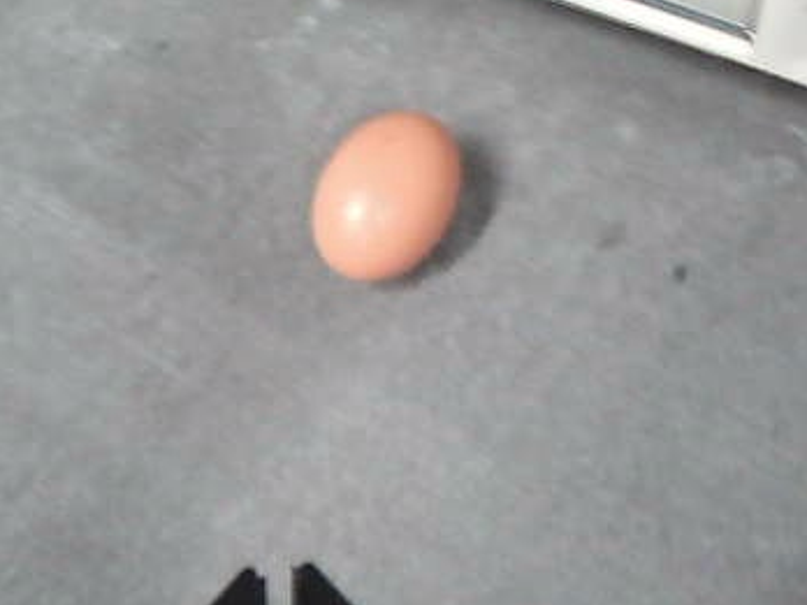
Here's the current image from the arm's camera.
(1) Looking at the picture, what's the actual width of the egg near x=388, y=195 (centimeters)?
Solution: 4.6
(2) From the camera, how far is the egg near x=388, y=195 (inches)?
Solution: 12.7
